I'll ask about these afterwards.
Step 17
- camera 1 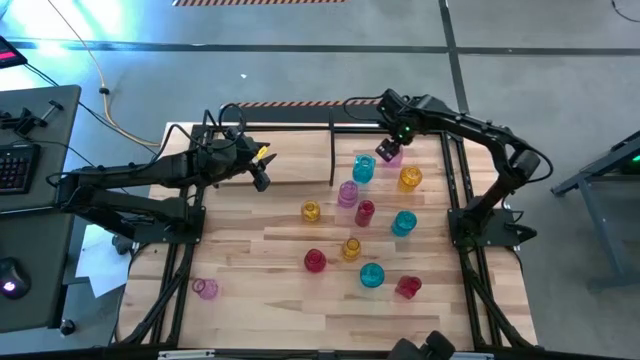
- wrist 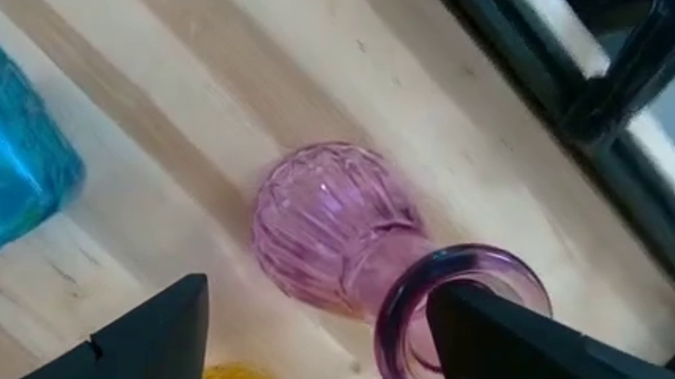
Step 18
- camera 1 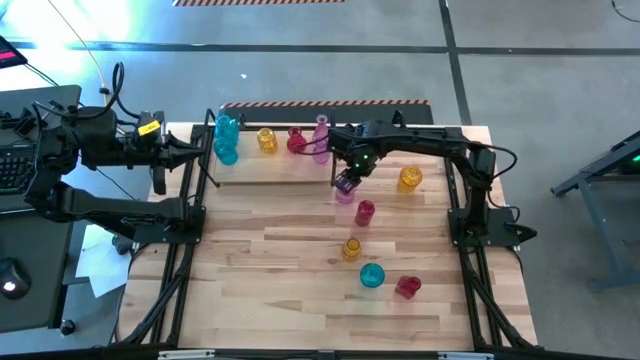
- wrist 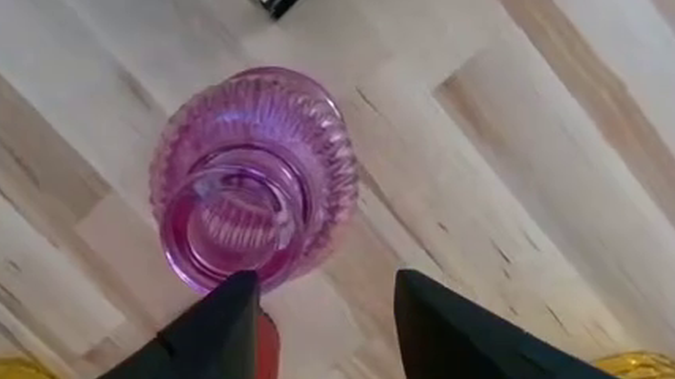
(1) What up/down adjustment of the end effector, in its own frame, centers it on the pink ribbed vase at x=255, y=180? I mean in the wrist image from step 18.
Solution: 17 millimetres up
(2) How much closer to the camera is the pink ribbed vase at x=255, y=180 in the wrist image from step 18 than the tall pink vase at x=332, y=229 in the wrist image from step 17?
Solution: 77 millimetres
